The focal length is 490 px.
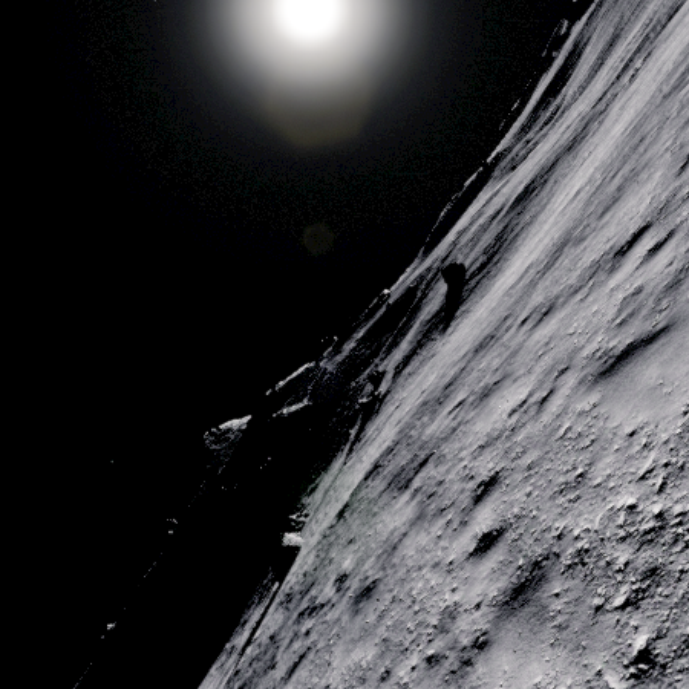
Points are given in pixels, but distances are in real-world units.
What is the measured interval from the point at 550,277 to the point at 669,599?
851 centimetres

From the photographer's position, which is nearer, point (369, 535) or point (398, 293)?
point (369, 535)

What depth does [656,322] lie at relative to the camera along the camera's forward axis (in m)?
5.05

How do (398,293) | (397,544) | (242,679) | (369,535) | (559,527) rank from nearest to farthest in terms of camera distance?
1. (559,527)
2. (397,544)
3. (369,535)
4. (242,679)
5. (398,293)

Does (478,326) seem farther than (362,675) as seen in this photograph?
Yes

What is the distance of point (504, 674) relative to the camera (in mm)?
3933

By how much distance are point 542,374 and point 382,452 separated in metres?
10.8

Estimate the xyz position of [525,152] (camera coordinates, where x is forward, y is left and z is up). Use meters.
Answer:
(50.64, -19.03, 20.33)

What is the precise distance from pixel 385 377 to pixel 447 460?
1079 inches

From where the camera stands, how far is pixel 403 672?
5.48m

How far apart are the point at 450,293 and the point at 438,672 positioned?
26832 mm

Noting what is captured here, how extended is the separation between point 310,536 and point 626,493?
66.4 feet

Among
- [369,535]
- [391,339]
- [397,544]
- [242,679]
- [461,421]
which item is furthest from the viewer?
[391,339]

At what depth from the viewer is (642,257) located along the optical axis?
643cm

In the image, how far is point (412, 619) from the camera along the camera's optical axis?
20.0 ft

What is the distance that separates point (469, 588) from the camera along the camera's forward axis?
5261 mm

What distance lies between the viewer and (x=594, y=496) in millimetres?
4229

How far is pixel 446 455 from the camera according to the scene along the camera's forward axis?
30.3 ft

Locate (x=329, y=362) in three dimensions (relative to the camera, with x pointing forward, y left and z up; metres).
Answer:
(66.30, 1.93, -2.02)

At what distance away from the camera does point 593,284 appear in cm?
762

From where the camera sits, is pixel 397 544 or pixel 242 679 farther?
pixel 242 679

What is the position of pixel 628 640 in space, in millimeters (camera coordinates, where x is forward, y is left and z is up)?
(3080, -1627, -1677)

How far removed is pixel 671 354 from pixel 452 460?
185 inches
